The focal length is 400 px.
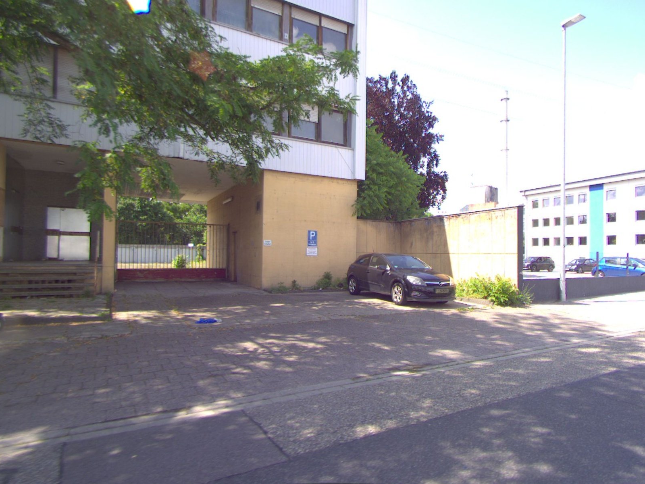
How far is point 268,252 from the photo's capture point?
14.4 m

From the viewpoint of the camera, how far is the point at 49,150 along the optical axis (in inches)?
488

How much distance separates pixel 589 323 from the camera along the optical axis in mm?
9198

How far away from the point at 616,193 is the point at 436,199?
3832 cm

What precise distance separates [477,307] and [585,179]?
57.5 m

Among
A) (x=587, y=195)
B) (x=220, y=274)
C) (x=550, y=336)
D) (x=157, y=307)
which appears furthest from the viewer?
(x=587, y=195)

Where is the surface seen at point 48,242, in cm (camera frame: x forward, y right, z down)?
(1549, -1042, 3)

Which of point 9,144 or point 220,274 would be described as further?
point 220,274

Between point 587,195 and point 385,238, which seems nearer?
point 385,238

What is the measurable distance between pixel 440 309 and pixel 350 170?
7211 mm

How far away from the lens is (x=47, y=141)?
11.3 metres

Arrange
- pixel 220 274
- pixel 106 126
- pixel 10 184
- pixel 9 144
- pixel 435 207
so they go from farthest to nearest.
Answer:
pixel 435 207 > pixel 220 274 > pixel 10 184 > pixel 9 144 > pixel 106 126

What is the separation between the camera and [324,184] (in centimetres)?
1549

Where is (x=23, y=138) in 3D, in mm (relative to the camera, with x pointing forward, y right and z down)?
(11052, -8082, -2699)

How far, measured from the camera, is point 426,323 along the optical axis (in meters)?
8.63

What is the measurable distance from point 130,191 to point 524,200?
2804 inches

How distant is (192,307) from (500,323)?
7.41 m

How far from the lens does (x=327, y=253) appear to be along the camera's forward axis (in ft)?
51.0

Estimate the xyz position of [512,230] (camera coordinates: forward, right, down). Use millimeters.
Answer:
(11664, 5695, -333)

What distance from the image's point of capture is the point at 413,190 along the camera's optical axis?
18.9 m

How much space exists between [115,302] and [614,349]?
11.2 m

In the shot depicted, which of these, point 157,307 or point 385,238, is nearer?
point 157,307

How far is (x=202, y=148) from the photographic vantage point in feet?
35.8
